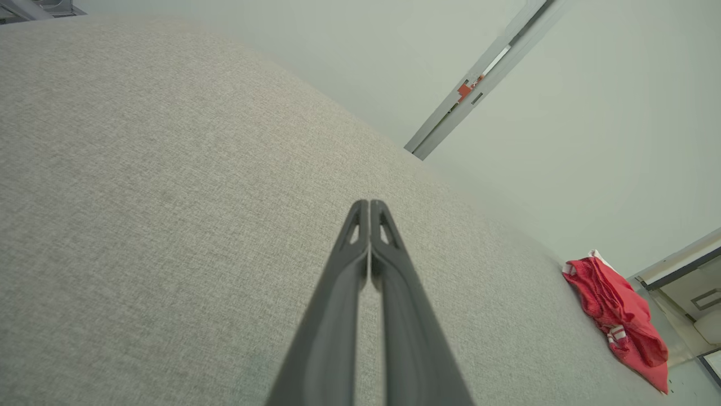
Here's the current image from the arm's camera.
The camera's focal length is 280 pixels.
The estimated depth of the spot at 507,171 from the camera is 32.5 inches.
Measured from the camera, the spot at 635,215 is 33.9 inches away.
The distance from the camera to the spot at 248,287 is 6.8 inches.
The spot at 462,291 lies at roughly 11.2 inches from the camera.
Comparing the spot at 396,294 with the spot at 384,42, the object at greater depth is the spot at 384,42.
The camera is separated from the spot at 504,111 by 28.6 inches.
